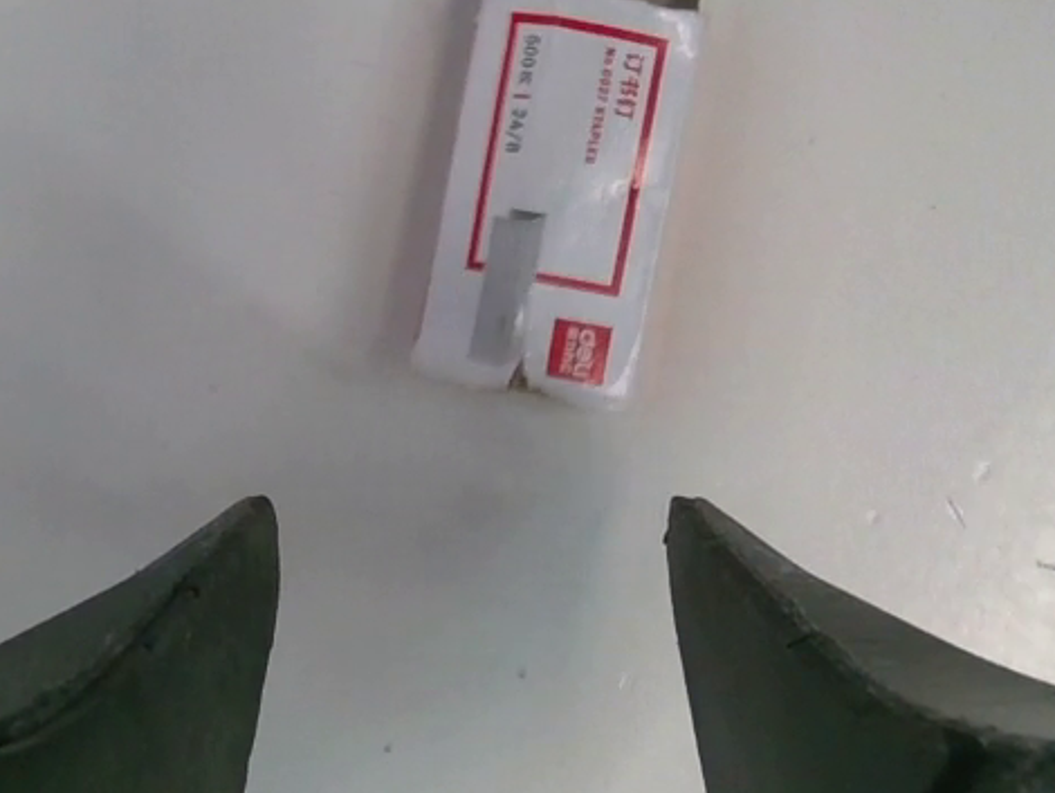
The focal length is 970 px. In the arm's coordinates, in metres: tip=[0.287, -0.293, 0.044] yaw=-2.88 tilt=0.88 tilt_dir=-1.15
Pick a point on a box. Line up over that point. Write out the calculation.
Box: pixel (580, 77)
Going straight down, the gripper lands at: (506, 500)
Offset right in the picture ≈ 0.016 m
Offset up in the picture ≈ 0.070 m
Picture right, in the arm's axes = (cos(yaw), sin(yaw)) = (cos(-2.88), sin(-2.88)) = (-0.966, -0.259)
Picture up, in the arm's axes = (-sin(yaw), cos(yaw)) = (0.259, -0.966)
Move = offset right × picture right + offset up × picture up = 0.016 × (-0.966, -0.259) + 0.070 × (0.259, -0.966) = (0.003, -0.072) m
New position = tip + move = (0.287, -0.293) + (0.003, -0.072) = (0.290, -0.365) m
Distance to move = √(0.003² + (-0.072)²) = 0.072 m
Lined up already (within 0.02 m)? 0.072 ≥ 0.02, so no
